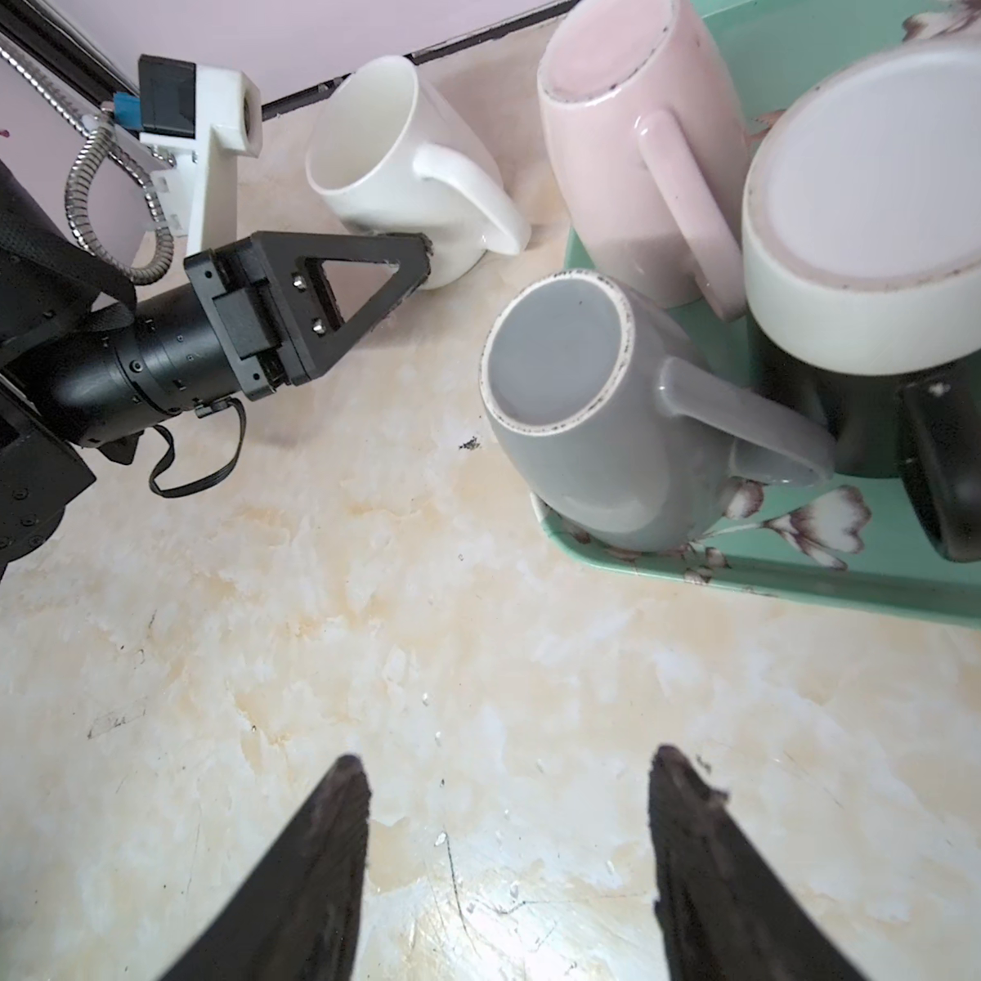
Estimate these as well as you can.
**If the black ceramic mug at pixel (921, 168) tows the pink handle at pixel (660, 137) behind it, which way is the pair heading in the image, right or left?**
Right.

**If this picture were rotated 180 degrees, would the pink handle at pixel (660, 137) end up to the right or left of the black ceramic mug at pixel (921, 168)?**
Right.

